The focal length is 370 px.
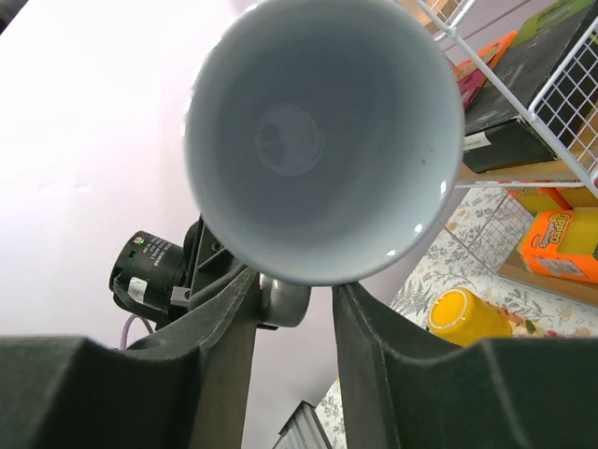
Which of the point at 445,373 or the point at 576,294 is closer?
the point at 445,373

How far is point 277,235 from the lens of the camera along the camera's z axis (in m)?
0.114

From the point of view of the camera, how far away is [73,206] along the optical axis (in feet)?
2.352

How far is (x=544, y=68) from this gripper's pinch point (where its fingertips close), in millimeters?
299

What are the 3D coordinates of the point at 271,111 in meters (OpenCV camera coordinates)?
(-0.009, -0.039, 0.122)

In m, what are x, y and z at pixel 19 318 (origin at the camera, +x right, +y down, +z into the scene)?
(-0.552, 0.177, 0.714)

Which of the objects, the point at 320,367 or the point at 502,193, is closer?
the point at 502,193

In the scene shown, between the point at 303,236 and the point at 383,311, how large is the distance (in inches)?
1.42

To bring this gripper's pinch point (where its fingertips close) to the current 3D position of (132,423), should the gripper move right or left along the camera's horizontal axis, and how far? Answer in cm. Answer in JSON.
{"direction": "left", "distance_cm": 1.8}

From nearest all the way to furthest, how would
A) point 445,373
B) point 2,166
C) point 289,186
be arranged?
1. point 445,373
2. point 289,186
3. point 2,166

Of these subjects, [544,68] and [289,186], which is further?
[544,68]

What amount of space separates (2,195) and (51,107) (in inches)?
7.55

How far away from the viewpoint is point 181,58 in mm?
732

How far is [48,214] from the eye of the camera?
70.9 centimetres

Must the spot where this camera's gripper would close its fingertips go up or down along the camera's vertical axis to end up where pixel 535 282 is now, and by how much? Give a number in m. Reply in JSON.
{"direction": "down", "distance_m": 0.060}

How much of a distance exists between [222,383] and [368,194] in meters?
0.077

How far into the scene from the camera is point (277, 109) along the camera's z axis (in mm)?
123

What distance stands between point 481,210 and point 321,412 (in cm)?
55.1

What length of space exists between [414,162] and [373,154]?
0.049ft

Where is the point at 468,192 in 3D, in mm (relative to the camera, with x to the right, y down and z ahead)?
(396, -85, 855)

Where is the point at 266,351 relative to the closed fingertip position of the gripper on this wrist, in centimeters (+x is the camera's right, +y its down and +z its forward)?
(-7.2, 25.8, 68.2)

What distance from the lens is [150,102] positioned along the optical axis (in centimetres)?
72.8

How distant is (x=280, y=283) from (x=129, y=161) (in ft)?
2.323

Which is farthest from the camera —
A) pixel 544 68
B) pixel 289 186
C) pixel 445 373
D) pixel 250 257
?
pixel 544 68

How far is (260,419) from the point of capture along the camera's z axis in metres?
0.847

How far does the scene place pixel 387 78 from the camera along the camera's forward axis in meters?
0.113

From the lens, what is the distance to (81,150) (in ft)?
2.331
